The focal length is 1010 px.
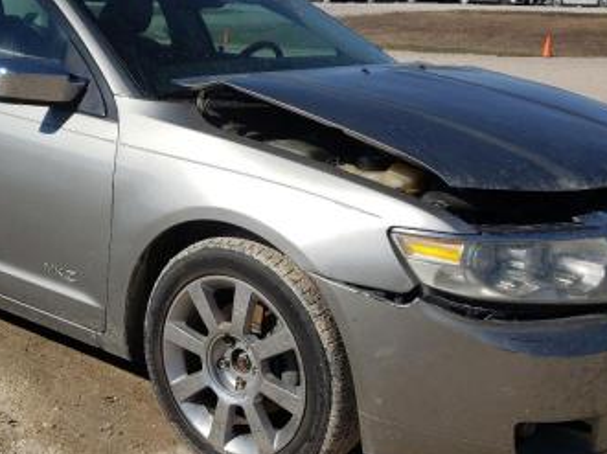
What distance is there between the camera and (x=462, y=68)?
14.0 feet

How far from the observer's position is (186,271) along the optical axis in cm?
320

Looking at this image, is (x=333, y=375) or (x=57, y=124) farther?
(x=57, y=124)

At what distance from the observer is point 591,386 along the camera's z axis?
282 centimetres

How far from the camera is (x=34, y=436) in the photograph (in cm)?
348

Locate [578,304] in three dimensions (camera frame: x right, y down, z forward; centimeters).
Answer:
(74, 21, 282)

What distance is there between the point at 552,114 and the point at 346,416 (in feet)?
4.33

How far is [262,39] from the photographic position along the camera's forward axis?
13.7 feet

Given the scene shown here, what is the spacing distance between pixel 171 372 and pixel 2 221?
3.02ft

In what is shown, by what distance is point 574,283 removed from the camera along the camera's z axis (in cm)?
282

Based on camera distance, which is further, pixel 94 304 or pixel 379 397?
pixel 94 304

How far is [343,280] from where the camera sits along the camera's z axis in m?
2.84

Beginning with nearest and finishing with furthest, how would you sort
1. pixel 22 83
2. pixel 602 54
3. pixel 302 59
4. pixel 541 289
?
pixel 541 289
pixel 22 83
pixel 302 59
pixel 602 54

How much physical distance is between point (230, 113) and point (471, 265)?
1028mm

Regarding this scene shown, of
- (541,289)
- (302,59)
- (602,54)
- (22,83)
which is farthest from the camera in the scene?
(602,54)

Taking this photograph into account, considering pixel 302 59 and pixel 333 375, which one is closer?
pixel 333 375

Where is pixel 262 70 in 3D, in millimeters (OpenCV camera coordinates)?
(-160, -605, 3892)

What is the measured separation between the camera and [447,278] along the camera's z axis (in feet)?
9.06

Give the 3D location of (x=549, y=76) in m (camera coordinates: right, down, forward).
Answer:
(4.10, -2.54, 17.27)

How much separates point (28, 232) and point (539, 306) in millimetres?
1840

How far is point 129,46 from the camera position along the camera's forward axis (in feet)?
11.9

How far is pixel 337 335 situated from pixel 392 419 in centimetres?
28

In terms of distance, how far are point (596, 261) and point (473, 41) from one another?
26001 mm
